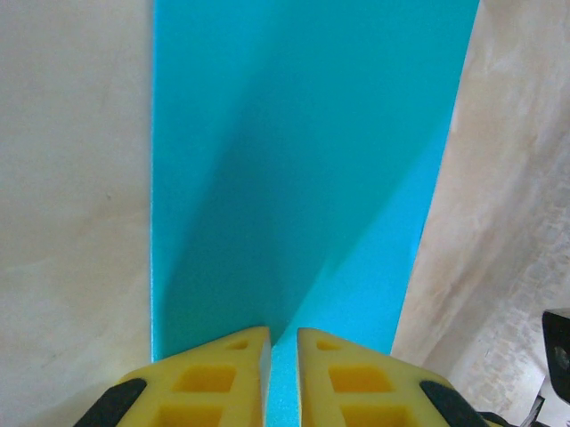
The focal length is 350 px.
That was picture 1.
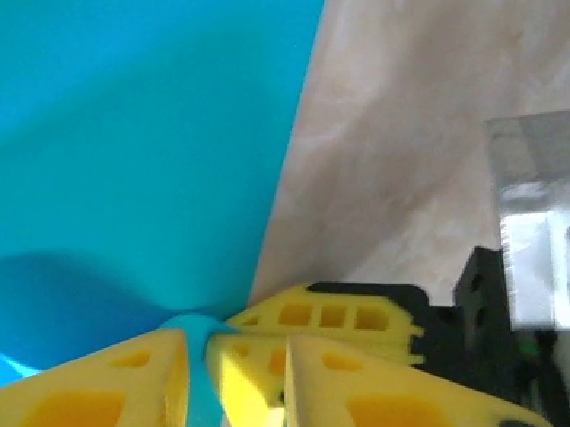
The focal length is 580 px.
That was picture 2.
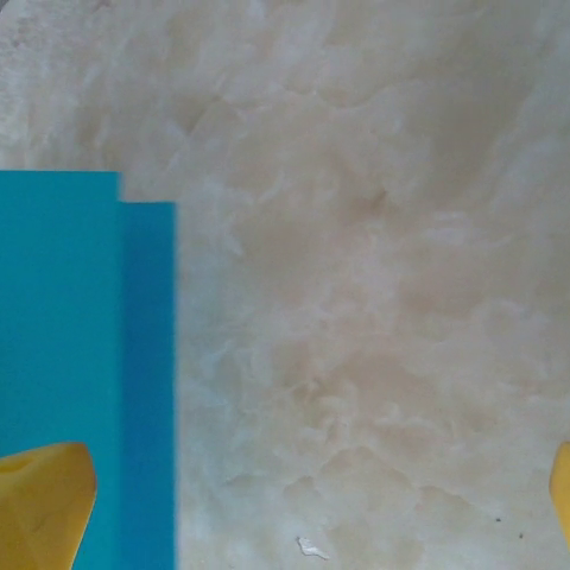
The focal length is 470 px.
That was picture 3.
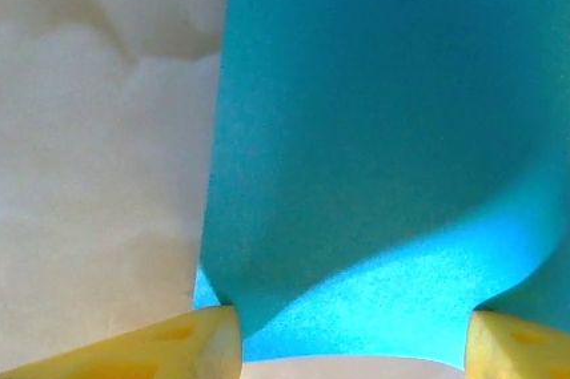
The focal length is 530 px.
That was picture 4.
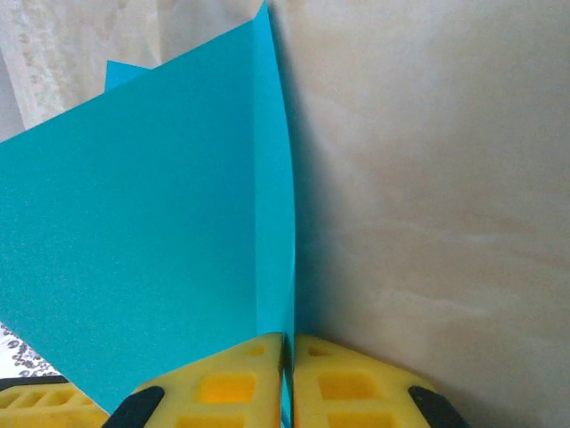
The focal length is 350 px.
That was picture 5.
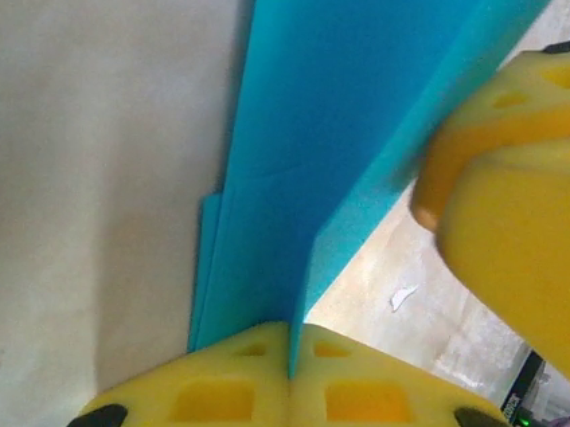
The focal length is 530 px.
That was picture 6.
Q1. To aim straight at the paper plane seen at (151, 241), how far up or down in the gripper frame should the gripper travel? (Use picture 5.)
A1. Target offset 2.7 cm up.

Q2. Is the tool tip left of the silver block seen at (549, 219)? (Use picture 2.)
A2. Yes.

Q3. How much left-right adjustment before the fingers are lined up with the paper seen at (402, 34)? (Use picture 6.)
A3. Something like 1.3 cm to the right.

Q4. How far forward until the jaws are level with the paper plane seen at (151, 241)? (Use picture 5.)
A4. About 1.1 cm along the axis.

